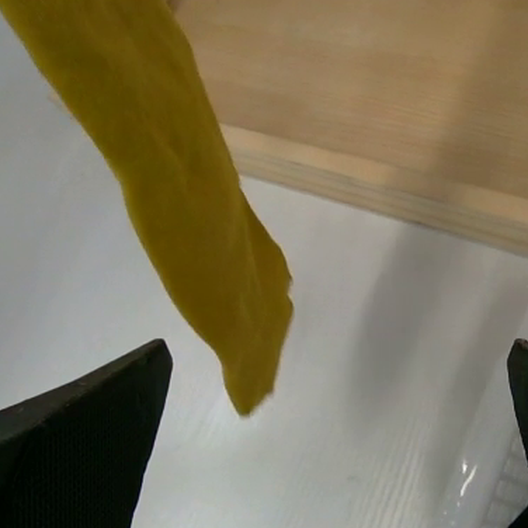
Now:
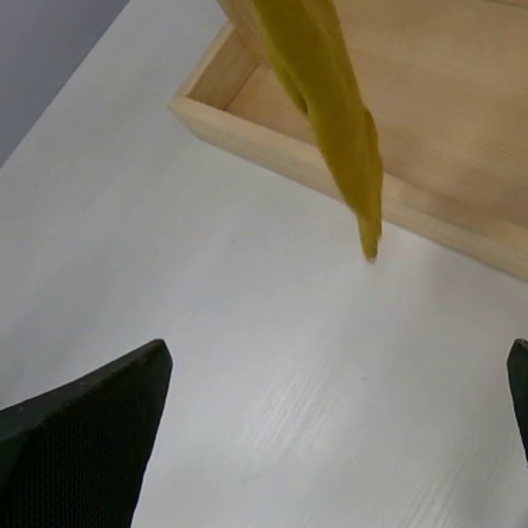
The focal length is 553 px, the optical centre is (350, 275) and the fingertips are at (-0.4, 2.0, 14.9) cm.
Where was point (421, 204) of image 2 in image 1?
[307, 162]
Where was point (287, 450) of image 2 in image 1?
[202, 421]
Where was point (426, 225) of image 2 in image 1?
[312, 182]
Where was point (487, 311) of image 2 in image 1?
[380, 256]
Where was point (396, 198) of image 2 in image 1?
[283, 160]
